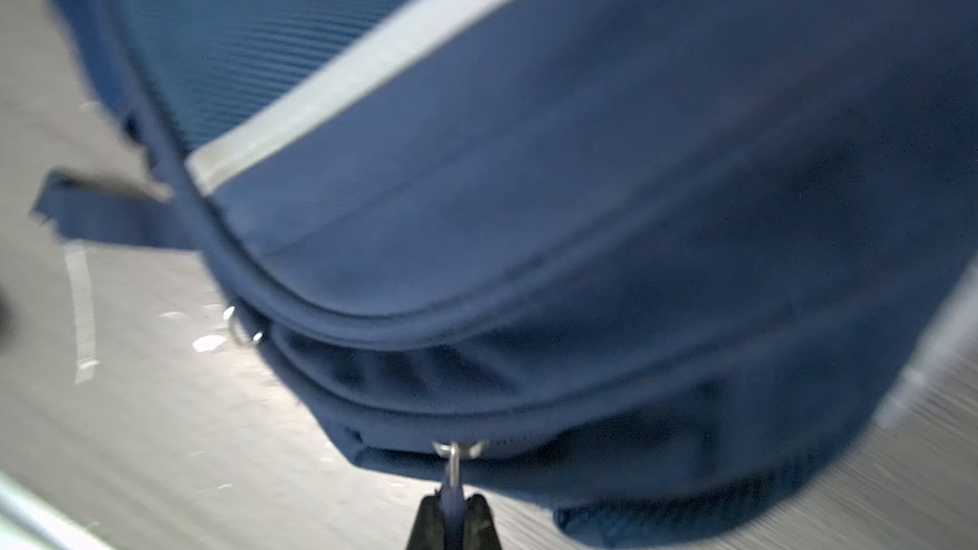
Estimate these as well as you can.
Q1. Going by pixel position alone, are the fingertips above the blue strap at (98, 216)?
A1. No.

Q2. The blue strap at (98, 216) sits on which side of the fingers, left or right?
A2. Left.

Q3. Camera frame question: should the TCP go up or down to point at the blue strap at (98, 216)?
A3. Up.

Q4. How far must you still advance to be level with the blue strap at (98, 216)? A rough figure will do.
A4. Approx. 14 cm.

